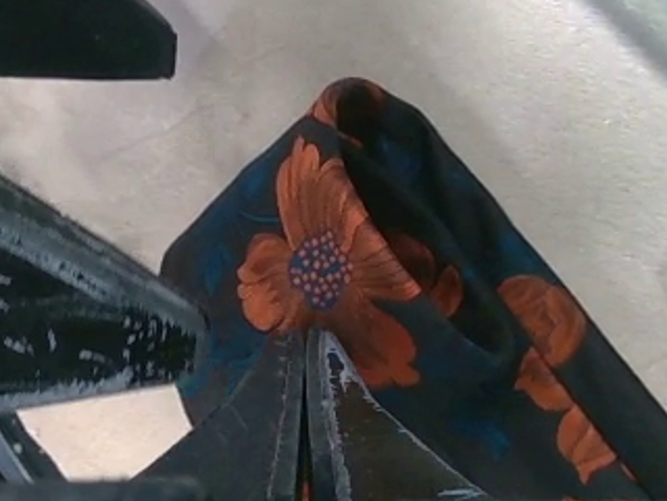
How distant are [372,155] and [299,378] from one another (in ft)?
0.279

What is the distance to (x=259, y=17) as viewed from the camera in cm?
22.2

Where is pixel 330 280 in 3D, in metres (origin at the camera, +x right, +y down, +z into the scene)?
(-0.001, 0.006, 0.152)

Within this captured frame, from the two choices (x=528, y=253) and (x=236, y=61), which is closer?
(x=528, y=253)

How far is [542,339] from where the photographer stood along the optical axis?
0.625 feet

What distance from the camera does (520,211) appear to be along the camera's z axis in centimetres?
19.7

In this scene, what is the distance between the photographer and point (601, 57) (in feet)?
0.613

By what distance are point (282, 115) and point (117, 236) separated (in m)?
0.066

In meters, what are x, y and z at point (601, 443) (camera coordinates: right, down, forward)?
(0.059, 0.043, 0.182)

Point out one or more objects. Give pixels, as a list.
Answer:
- tie [465,299]

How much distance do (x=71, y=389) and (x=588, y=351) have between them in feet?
0.392

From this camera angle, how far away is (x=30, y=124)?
259 millimetres

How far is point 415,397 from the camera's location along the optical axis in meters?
0.154

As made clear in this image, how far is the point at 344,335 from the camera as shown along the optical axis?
0.151m

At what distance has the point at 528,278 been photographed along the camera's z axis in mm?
191

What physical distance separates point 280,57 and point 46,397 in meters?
0.131

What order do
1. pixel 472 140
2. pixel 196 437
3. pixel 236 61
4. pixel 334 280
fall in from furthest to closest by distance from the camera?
pixel 236 61, pixel 472 140, pixel 334 280, pixel 196 437
